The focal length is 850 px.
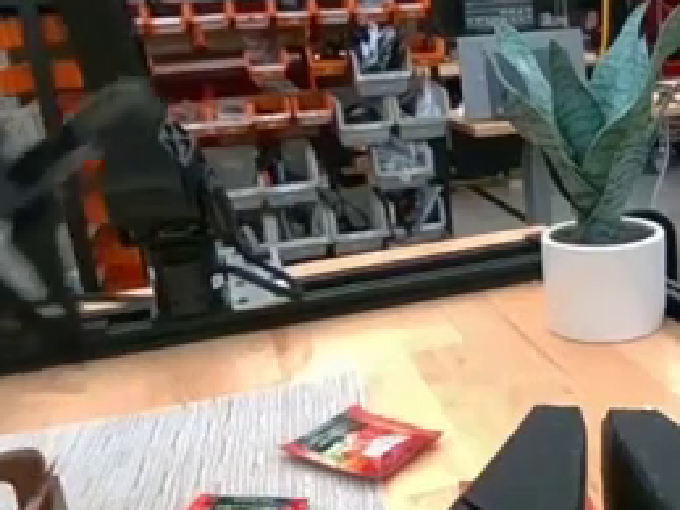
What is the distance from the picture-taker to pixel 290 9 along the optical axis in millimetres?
2613

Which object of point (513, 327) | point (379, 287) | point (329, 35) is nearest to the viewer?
point (513, 327)

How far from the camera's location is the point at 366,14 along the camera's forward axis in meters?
2.55

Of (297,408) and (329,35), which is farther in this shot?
(329,35)

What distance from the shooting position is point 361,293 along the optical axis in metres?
0.77

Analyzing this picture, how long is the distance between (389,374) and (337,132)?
203.1 cm

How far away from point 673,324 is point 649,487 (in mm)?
603

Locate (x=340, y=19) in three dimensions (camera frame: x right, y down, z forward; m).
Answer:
(0.011, -0.693, 2.577)

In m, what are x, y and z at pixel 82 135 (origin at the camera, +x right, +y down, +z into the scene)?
(-0.109, -0.052, 0.402)

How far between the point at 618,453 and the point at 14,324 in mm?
361

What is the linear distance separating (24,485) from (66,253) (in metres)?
0.11

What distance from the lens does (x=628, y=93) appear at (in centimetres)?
60.5

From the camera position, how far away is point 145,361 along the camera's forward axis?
2.351 feet

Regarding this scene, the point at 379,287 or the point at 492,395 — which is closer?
the point at 492,395

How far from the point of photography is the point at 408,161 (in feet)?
8.64

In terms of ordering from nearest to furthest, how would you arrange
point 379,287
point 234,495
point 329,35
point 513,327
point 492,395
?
point 234,495 → point 492,395 → point 513,327 → point 379,287 → point 329,35

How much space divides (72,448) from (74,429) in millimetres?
27

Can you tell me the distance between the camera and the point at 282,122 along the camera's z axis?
2631 mm

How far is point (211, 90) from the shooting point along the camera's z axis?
8.877 ft

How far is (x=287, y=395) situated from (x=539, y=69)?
0.966 ft

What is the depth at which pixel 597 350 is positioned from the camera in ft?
2.00

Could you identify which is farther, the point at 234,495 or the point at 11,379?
the point at 11,379

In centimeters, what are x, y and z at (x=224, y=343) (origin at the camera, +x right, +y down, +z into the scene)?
(-9.1, 7.3, 73.2)
